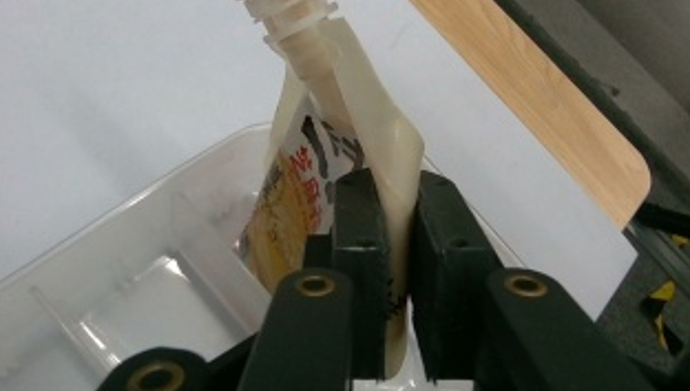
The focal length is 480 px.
Does the gap between the lens and pixel column 71, row 281 exceed 10 cm? Reply YES or NO.
YES
Pixel column 206, row 133 — depth?
24.0 cm from the camera.
So how far is pixel column 461, row 104 from pixel column 600, row 76?
The distance is about 118.5 cm.
what is distance of pixel column 615, row 173 to the camera
Around 34.2 cm.
Which has the larger distance to the camera, pixel column 461, row 104 or pixel column 600, row 76?
Pixel column 600, row 76 lies farther out.
